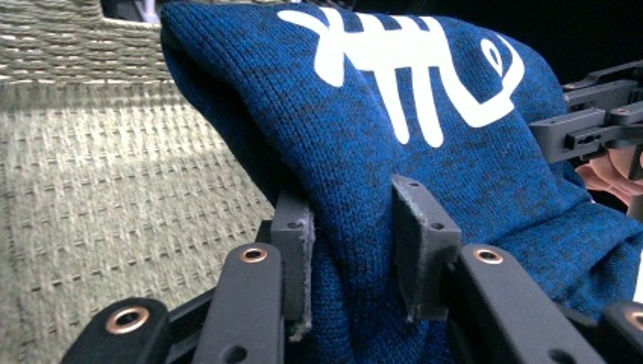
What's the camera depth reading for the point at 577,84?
222 mm.
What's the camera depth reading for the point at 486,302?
56 mm.
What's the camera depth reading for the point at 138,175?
276 mm.
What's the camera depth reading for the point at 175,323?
62 mm.
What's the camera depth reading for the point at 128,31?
293 mm.
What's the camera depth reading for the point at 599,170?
234 mm.
